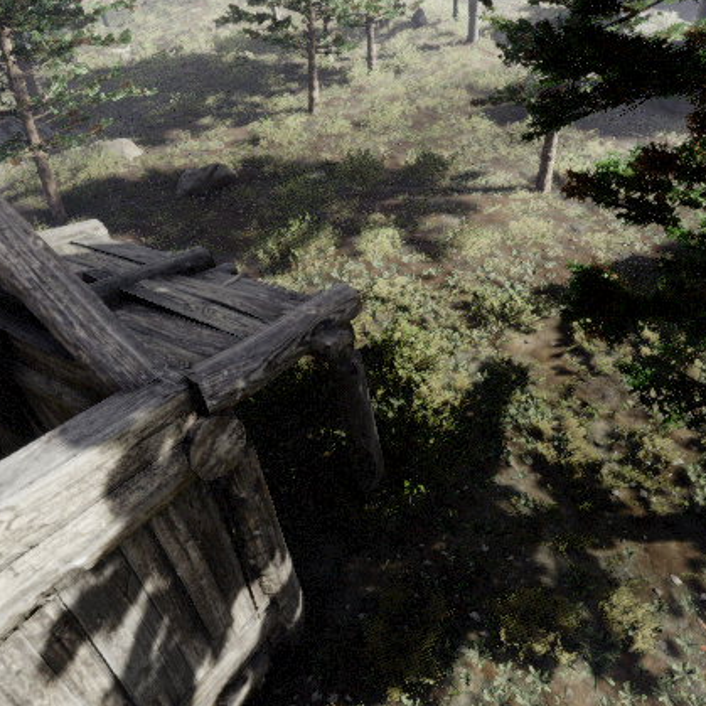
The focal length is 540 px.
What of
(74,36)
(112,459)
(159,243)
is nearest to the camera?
(112,459)

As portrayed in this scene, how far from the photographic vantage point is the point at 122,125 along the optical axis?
19.6 metres

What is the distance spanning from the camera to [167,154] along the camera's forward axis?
17.3 meters

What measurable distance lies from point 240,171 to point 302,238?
5853 mm

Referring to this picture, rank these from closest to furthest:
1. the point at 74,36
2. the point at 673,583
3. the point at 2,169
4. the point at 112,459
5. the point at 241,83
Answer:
the point at 112,459 → the point at 673,583 → the point at 74,36 → the point at 2,169 → the point at 241,83

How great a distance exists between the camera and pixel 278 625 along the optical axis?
6.31 meters

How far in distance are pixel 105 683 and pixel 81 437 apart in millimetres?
1970

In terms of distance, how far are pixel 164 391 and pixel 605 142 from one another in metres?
18.1

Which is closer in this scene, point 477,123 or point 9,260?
point 9,260

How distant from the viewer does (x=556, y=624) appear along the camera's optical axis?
255 inches

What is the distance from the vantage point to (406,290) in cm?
1146

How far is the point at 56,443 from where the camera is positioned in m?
3.62

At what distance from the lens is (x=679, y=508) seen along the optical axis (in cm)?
778

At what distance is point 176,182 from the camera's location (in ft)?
53.4

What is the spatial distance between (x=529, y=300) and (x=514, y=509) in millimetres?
4958

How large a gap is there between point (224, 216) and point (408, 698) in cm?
1207

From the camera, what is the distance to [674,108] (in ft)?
63.7

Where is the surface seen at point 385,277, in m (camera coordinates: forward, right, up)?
(11.62, 0.69, 1.71)

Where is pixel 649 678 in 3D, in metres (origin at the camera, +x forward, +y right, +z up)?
(6.23, 3.16, -3.41)

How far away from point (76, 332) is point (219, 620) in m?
2.86

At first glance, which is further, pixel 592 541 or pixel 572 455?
pixel 572 455

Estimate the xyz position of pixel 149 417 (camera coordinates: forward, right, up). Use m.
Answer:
(3.89, -1.45, -0.43)

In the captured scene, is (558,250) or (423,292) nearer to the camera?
(423,292)
